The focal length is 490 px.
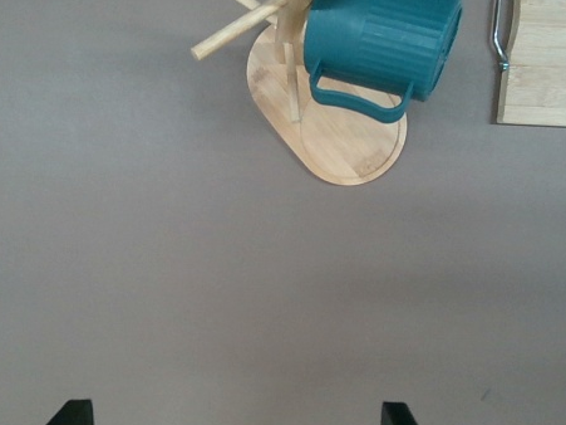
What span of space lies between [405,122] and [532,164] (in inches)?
6.72

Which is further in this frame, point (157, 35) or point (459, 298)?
point (459, 298)

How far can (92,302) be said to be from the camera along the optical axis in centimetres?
61.8

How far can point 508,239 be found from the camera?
0.63 meters

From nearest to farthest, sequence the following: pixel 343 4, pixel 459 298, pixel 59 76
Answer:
pixel 343 4 → pixel 59 76 → pixel 459 298

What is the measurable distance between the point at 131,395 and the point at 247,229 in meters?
0.28

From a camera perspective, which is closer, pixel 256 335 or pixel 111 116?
pixel 111 116

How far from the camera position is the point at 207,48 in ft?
1.10

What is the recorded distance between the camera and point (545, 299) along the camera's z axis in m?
0.64

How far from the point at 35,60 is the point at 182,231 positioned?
26.7cm

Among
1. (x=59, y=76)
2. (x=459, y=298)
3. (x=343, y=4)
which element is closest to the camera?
(x=343, y=4)

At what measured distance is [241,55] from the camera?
0.59 metres

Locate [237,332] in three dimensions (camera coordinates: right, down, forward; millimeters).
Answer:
(-60, 158, 631)

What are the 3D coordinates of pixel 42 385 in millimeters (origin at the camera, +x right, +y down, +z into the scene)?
(-326, 233, 628)

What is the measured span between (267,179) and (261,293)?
5.79 inches

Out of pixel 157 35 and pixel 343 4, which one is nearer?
pixel 343 4

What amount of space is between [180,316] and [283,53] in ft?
1.14

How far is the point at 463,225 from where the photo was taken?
0.63 metres

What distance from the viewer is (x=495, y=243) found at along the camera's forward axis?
63.1 cm

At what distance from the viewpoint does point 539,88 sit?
1.949 ft

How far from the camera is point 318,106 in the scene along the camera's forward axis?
59.2cm

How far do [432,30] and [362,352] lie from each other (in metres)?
0.44

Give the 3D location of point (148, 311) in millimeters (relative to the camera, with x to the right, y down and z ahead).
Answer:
(-176, 129, 623)
